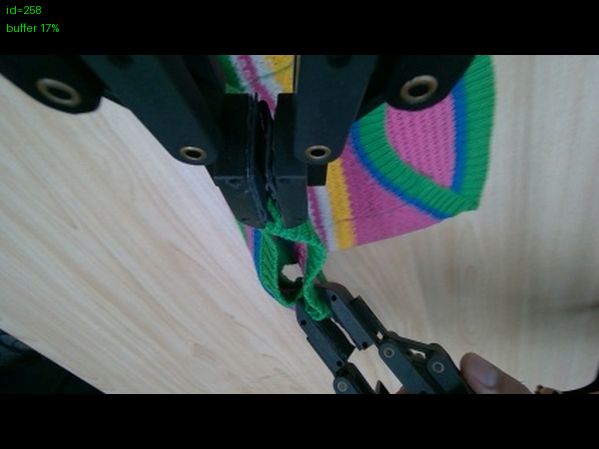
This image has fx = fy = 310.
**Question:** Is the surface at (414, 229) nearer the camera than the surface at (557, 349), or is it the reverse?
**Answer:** The surface at (414, 229).

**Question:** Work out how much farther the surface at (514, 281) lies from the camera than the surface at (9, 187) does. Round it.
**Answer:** Approximately 0.05 metres.

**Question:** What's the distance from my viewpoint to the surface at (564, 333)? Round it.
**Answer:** Approximately 0.32 metres.

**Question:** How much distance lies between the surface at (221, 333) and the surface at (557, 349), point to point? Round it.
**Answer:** Approximately 0.37 metres.

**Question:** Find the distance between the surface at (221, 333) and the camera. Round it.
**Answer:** Approximately 0.33 metres.

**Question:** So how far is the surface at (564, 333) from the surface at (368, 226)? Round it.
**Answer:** Approximately 0.27 metres.

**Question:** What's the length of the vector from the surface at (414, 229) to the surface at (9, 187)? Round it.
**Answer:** Approximately 0.30 metres.

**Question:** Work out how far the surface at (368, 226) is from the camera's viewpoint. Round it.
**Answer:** Approximately 0.23 metres.

